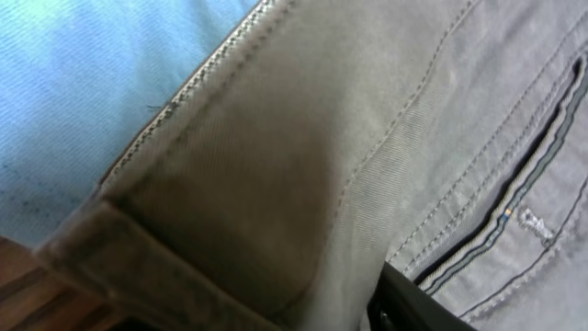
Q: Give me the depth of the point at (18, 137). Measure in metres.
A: The camera is 0.078 metres from the point at (18, 137).
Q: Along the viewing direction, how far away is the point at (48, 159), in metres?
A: I'd estimate 0.081 metres.
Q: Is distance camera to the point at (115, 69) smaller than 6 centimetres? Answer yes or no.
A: No
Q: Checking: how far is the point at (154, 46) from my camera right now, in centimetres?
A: It's roughly 9.5 centimetres from the lens.
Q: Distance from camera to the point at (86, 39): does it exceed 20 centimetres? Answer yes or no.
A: No
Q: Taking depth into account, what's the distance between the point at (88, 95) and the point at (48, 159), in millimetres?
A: ~21 millimetres
